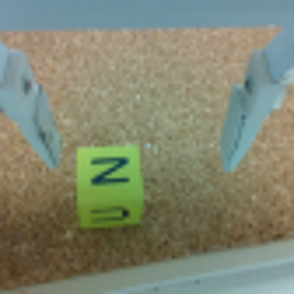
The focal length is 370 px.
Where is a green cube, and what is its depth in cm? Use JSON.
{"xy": [110, 187], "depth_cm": 19.6}
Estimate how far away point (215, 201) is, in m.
0.230
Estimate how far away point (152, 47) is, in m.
0.307
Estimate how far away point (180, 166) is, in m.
0.243
